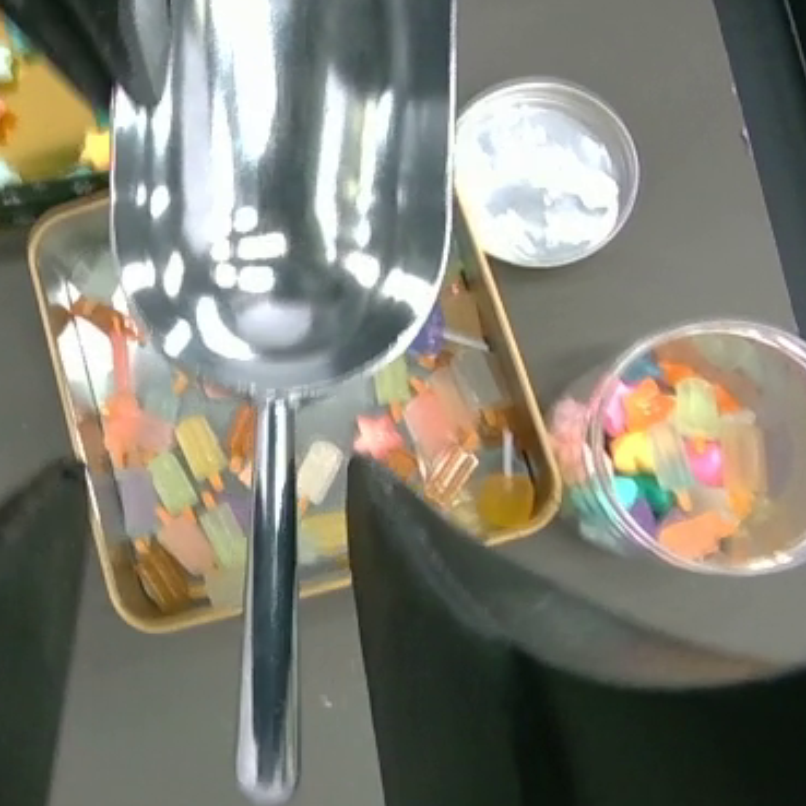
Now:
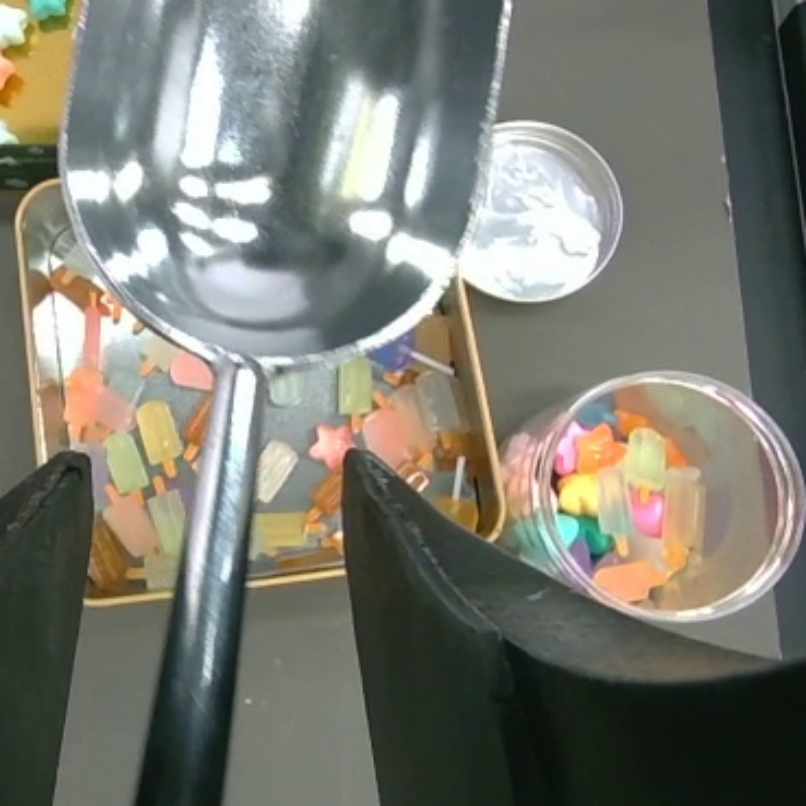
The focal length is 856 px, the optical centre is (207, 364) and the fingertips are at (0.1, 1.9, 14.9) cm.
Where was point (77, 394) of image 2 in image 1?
[115, 421]
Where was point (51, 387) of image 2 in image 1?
[88, 419]
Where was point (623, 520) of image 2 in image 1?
[682, 474]
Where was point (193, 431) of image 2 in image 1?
[235, 442]
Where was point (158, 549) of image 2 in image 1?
[216, 564]
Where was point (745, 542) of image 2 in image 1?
out of view
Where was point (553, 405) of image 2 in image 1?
[595, 366]
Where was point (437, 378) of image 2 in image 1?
[472, 356]
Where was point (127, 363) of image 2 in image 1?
[159, 382]
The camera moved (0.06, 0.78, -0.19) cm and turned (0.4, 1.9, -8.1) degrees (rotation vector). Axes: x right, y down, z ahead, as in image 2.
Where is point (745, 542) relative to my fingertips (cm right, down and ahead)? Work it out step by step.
Match in image 1: out of view, so can't triangulate
Depth ≈ 30.5 cm
Right of the camera ≈ 19.4 cm
Down from the camera ≈ 6.5 cm
Offset = (right, down, depth) - fingertips = (19.4, 6.5, 30.5) - (0.1, 1.9, 14.9) = (19.3, 4.6, 15.6) cm
Between the fingers? no
